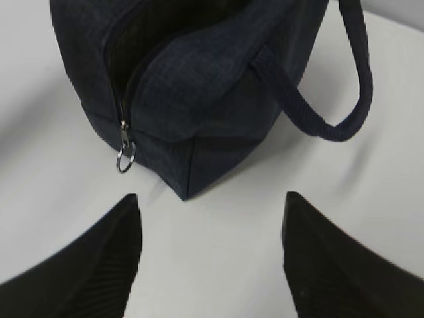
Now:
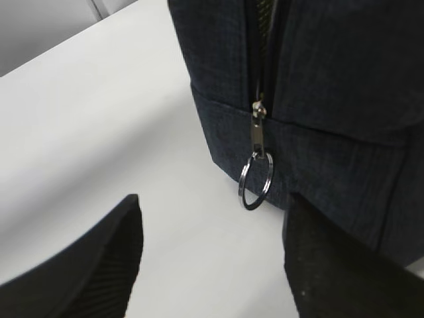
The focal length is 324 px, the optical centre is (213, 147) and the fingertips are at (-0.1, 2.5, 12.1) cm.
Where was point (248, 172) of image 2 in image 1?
[121, 155]
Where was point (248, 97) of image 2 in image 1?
[117, 116]
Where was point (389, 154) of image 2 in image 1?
[188, 145]
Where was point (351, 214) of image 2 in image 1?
[174, 170]
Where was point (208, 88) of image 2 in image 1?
[92, 108]
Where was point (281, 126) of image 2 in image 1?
[136, 131]
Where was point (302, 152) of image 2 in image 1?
[148, 143]
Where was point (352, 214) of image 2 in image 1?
[174, 170]
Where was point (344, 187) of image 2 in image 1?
[169, 159]
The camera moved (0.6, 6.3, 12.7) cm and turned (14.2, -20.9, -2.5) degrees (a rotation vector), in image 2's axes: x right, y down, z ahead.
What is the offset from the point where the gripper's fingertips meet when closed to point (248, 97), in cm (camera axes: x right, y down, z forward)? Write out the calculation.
In image 1: (117, 116)
Lens distortion: small
With the camera's turn undone = (117, 116) rotated by (-14.2, 20.9, 2.5) degrees = (238, 196)
Shift in y = 196 - 97 = 99 px
Pixels from centre = 196 - 147 = 49 px
Depth = (focal length * move down - pixels from centre * move ahead) / shift = (324 * 6.3 - 49 * 12.7) / 99 = (2041.2 - 622.3) / 99 = 1418.9 / 99 = 14.3 cm
Right of the camera = (x - centre x) * depth / focal length = (248 - 213) * 14.3 / 324 = 1.5 cm
Down from the camera = (y - centre y) * depth / focal length = (97 - 147) * 14.3 / 324 = -2.2 cm
Offset = (right, down, depth) - fingertips = (1.5, -2.2, 14.3) - (-0.1, 2.5, 12.1) = (1.6, -4.7, 2.2) cm
If I closed now, would that point be between the fingertips? no
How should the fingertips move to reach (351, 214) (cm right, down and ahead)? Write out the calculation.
In image 1: (174, 170)
Lens distortion: small
With the camera's turn undone = (174, 170) rotated by (-14.2, 20.9, 2.5) degrees = (293, 257)
Shift in x = 293 - 351 = -58 px
Pixels from centre = 293 - 213 = 80 px
Depth = (focal length * move right - pixels from centre * move ahead) / shift = (324 * 0.6 - 80 * 12.7) / (-58) = (194.4 - 1016) / (-58) = -821.6 / (-58) = 14.2 cm
Right of the camera = (x - centre x) * depth / focal length = (351 - 213) * 14.2 / 324 = 6.0 cm
Down from the camera = (y - centre y) * depth / focal length = (214 - 147) * 14.2 / 324 = 2.9 cm
Offset = (right, down, depth) - fingertips = (6.0, 2.9, 14.2) - (-0.1, 2.5, 12.1) = (6.1, 0.4, 2.1) cm
If I closed now, would that point be between the fingertips? no
